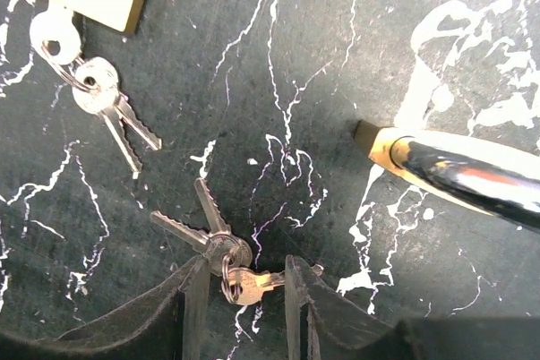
If the picture were gradually cropped from its left side, which of the small silver metal key at 215,244 or the brass padlock at 123,21 would survive longer?
Options: the brass padlock | the small silver metal key
-> the small silver metal key
After the wrist spins the camera half a turn around its viewing axis, where would the small silver metal key at 215,244 be relative to the brass padlock at 123,21: right or left?
Options: left | right
-> left
